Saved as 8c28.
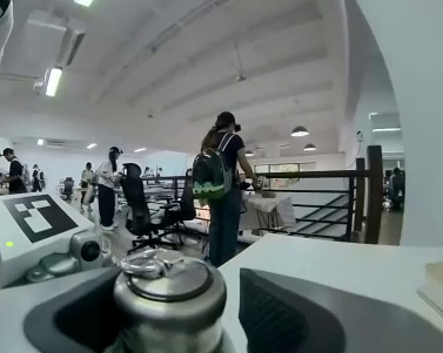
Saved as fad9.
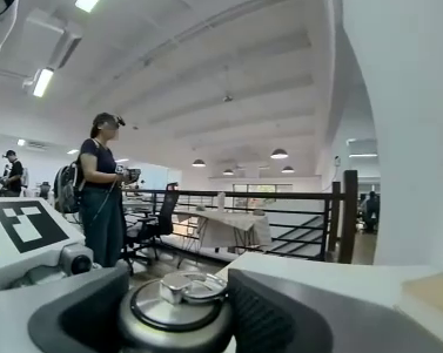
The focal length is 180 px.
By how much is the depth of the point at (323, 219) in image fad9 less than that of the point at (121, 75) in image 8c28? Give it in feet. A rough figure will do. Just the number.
4
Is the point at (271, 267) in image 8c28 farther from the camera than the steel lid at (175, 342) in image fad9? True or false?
true
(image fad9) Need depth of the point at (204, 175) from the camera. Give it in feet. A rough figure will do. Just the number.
21
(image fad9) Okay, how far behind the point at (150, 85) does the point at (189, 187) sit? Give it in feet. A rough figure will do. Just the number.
7
